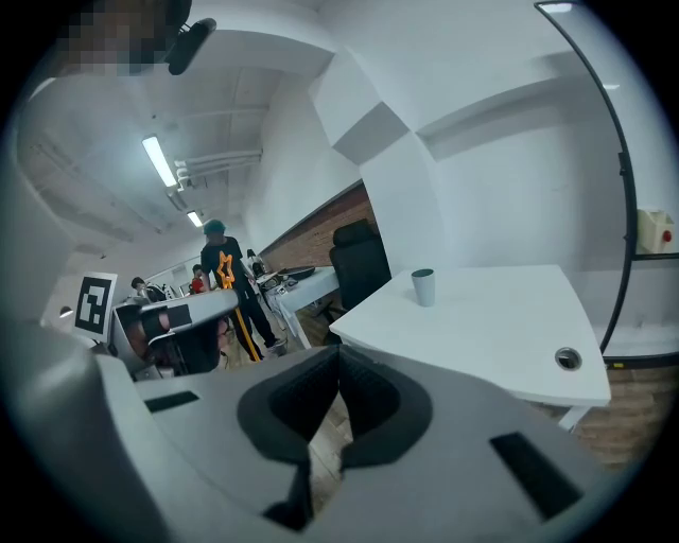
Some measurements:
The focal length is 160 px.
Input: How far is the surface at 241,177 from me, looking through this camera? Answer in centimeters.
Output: 279.5 cm.
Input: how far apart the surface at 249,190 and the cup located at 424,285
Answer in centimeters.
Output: 373.2 cm.
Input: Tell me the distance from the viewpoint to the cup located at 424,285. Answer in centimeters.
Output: 48.9 cm.
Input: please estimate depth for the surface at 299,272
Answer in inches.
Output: 64.8 in.
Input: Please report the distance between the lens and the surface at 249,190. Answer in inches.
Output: 117.0 in.
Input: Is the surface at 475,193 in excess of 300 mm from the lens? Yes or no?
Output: Yes.
